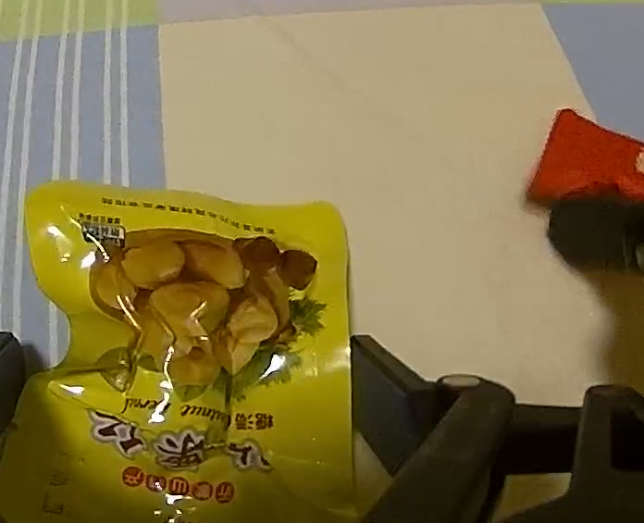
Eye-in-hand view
- Distance of pixel <473, 366> from the lens, in inches?
- I'd say 7.0 in.
- Depth comparison between pixel <535, 265> and pixel <246, 223>: which is farther?
- Pixel <535, 265> sits farther back.
- Tell me how far into the scene pixel <142, 66> sits, measured from the camera. (in inches)
- 7.8 in, roughly.
- Identify whichever of pixel <200, 82> and pixel <530, 442> lies farther from the camera.
- Pixel <200, 82> is the farther one.
